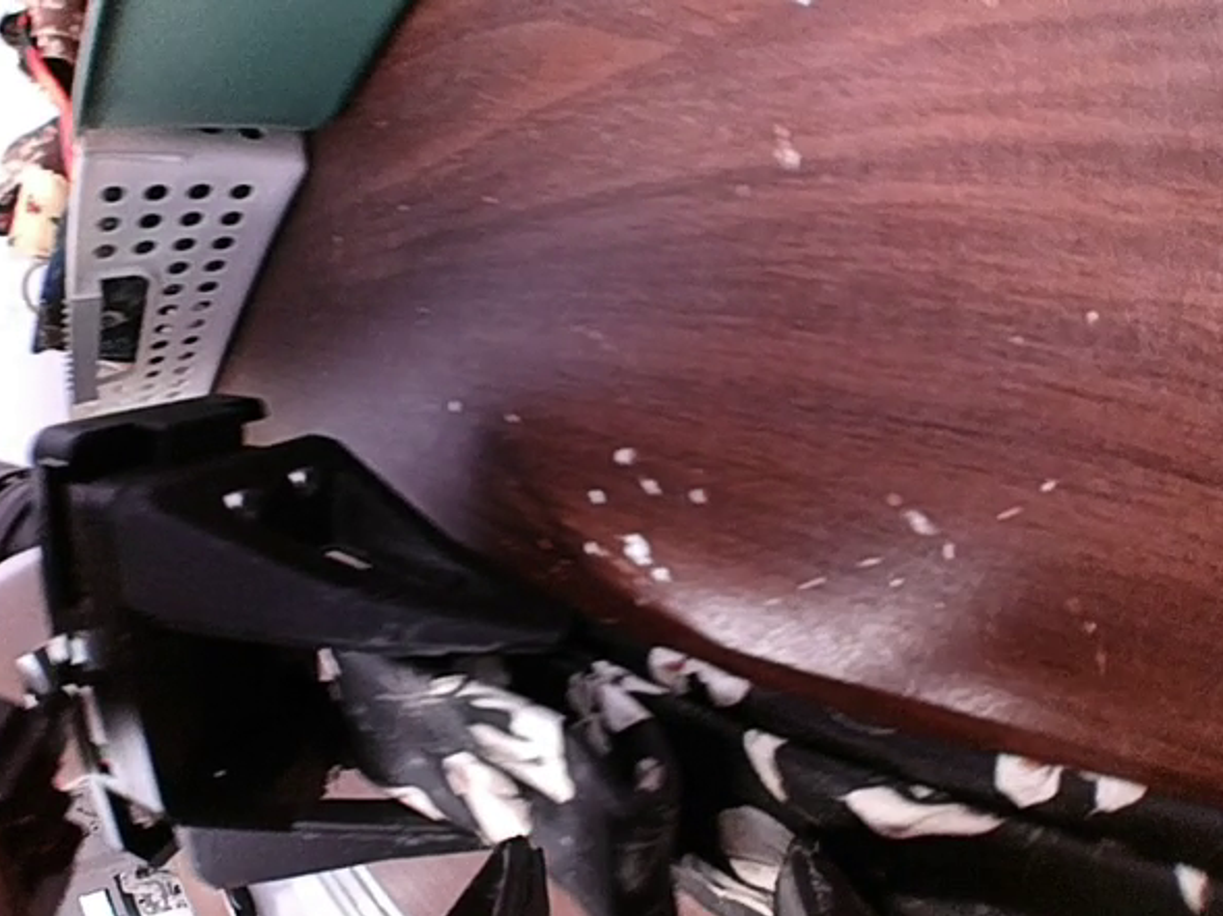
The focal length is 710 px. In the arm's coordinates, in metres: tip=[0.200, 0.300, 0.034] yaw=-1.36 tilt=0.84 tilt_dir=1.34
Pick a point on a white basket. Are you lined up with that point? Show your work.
White basket: at (173, 208)
Where the gripper would land, going straight down: (658, 869)
Offset right in the picture ≈ -0.187 m
Offset up in the picture ≈ 0.145 m
Picture right, in the arm's axes = (cos(yaw), sin(yaw)) = (cos(-1.36), sin(-1.36)) = (0.209, -0.978)
Picture up, in the arm's axes = (-sin(yaw), cos(yaw)) = (0.978, 0.209)
Move = offset right * picture right + offset up * picture up = -0.187 * (0.209, -0.978) + 0.145 * (0.978, 0.209) = (0.103, 0.213) m
Target = tip + move = (0.200, 0.300) + (0.103, 0.213) = (0.303, 0.513) m
Distance to move = sqrt(0.103^2 + 0.213^2) = 0.237 m
Lined up (within 0.02 m)? 0.237 >= 0.02, so no
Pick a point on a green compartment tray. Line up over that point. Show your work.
Green compartment tray: at (168, 63)
Where the gripper would land, going straight down: (658, 869)
Offset right in the picture ≈ -0.117 m
Offset up in the picture ≈ 0.162 m
Picture right, in the arm's axes = (cos(yaw), sin(yaw)) = (cos(-1.36), sin(-1.36)) = (0.209, -0.978)
Picture up, in the arm's axes = (-sin(yaw), cos(yaw)) = (0.978, 0.209)
Move = offset right * picture right + offset up * picture up = -0.117 * (0.209, -0.978) + 0.162 * (0.978, 0.209) = (0.134, 0.148) m
Target = tip + move = (0.200, 0.300) + (0.134, 0.148) = (0.334, 0.448) m
Distance to move = sqrt(0.134^2 + 0.148^2) = 0.200 m
Lined up already (within 0.02 m)? 0.200 >= 0.02, so no
